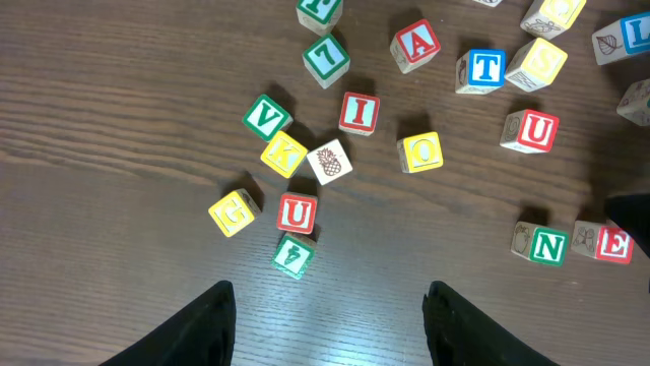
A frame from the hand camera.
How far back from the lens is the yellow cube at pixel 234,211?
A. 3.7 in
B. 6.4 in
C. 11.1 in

C

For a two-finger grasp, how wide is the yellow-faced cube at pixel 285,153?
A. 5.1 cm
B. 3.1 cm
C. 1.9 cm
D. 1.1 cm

B

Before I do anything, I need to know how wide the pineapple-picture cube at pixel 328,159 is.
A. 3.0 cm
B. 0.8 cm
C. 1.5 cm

A

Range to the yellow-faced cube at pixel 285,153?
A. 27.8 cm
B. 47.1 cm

A

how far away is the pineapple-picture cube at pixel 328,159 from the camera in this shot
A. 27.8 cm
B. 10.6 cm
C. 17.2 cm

A

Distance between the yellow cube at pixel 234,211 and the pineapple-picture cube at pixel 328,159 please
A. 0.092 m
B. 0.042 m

A

